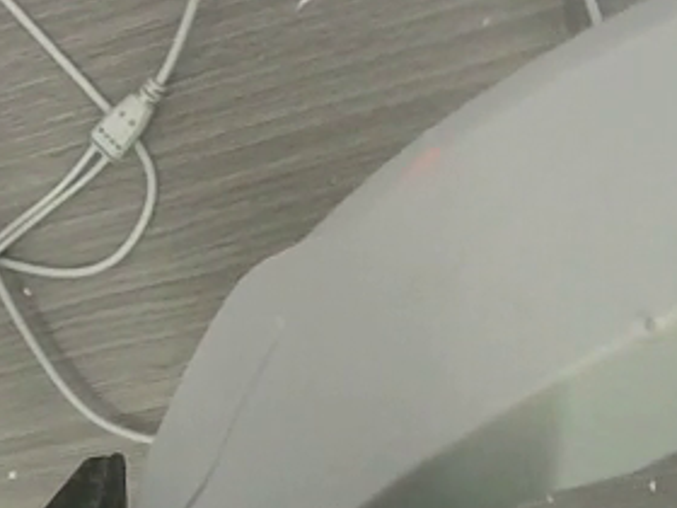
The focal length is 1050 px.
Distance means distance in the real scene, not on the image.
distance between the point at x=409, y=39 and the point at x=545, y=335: 33.1cm
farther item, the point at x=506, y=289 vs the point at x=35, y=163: The point at x=35, y=163
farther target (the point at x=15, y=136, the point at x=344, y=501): The point at x=15, y=136
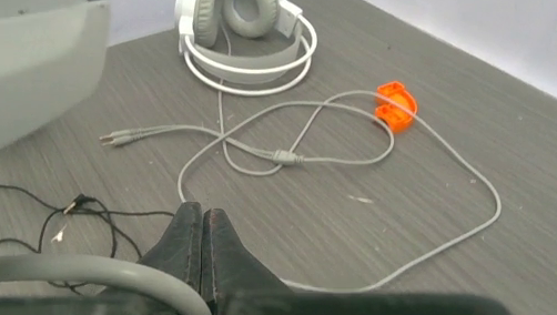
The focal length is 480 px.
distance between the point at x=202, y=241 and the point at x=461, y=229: 41.2cm
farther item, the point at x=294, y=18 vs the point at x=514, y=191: The point at x=294, y=18
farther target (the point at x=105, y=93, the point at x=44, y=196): The point at x=105, y=93
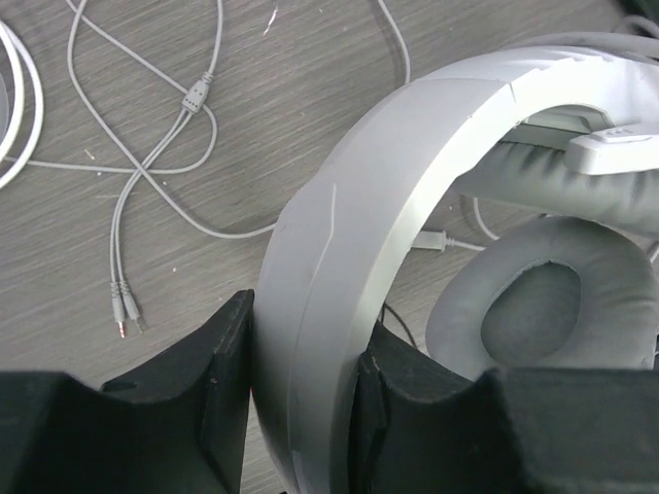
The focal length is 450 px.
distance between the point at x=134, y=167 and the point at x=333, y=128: 16.9cm
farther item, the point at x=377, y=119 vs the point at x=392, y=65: The point at x=392, y=65
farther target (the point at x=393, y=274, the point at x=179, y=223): The point at x=179, y=223
